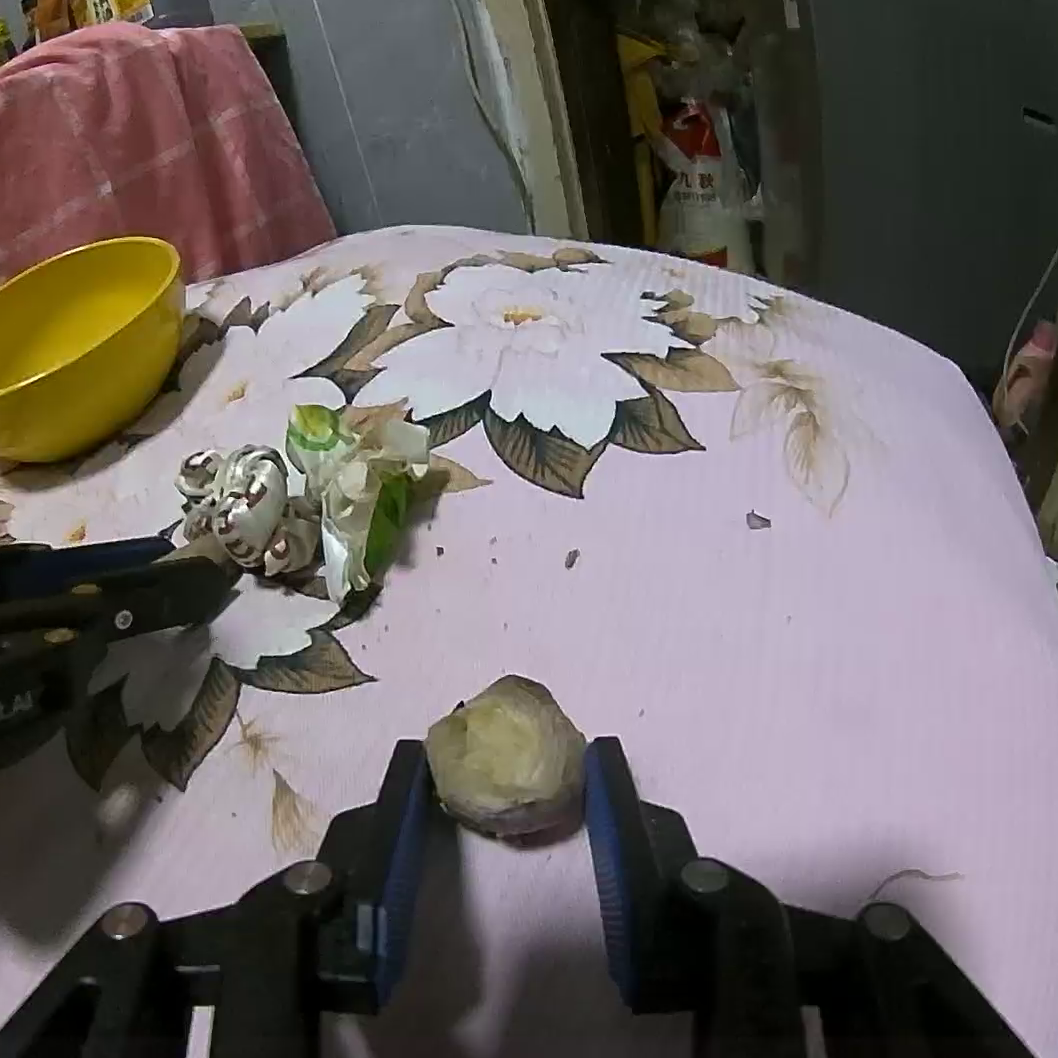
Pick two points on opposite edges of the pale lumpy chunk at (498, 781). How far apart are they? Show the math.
True size ≈ 2.9 cm
Endpoints: (451, 818), (574, 724)
Size in the image = √((574 - 451)² + (818 - 724)²) = 155 px
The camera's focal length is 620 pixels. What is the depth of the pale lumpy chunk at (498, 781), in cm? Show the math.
Depth = focal length · true size / size in the image = 620 · 2.9 / 155 = 11.6 cm
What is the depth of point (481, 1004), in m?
0.093
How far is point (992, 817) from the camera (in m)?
0.093
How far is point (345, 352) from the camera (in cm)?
21.9
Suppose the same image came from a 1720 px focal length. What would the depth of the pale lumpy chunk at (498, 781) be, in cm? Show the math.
Depth = focal length · true size / size in the image = 1720 · 2.9 / 155 = 32.2 cm
